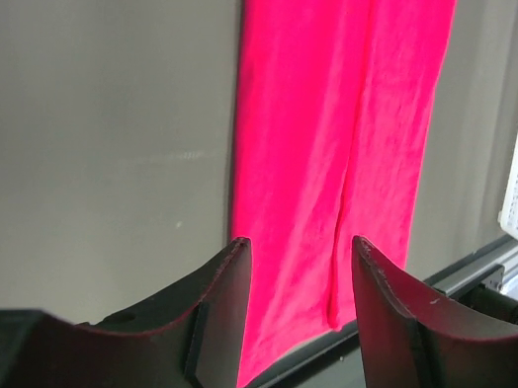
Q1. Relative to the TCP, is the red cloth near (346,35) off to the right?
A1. yes

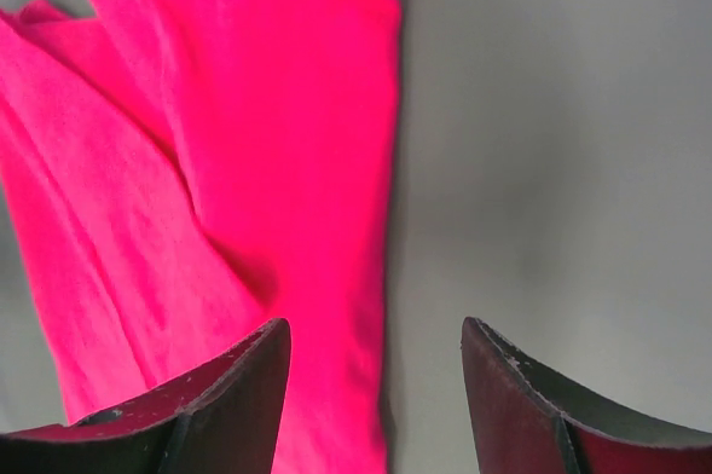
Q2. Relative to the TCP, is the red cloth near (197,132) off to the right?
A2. no

